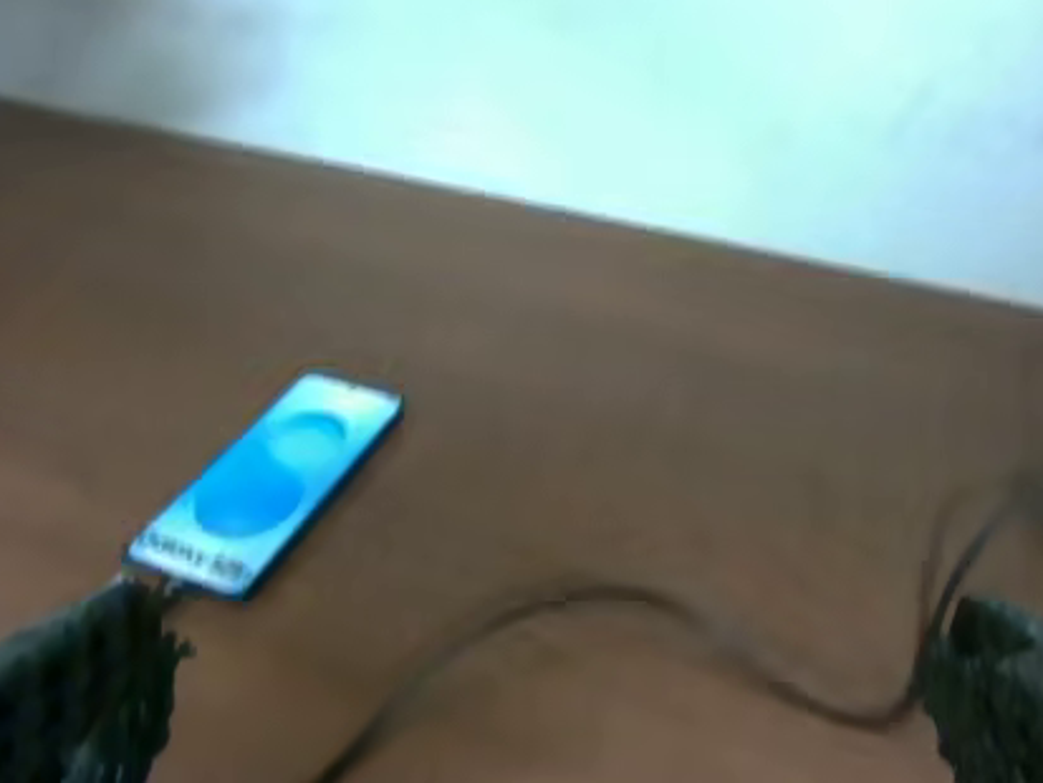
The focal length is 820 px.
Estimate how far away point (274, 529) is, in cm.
41.7
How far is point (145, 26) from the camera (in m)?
0.812
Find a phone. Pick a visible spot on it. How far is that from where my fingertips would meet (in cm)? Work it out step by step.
Where the fingertips would meet: pixel (556, 626), depth ≈ 9.5 cm
Phone: pixel (215, 541), depth ≈ 40.8 cm
Forward = object depth − fingertip depth = 40.8 − 9.5 = 31.3 cm
Right of the fingertips ≈ -17.1 cm
Down from the fingertips ≈ 7.3 cm
Distance = √(forward² + right² + down²) = √(31.3² + (-17.1)² + 7.3²) = 36.4 cm
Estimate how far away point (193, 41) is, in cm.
80.1
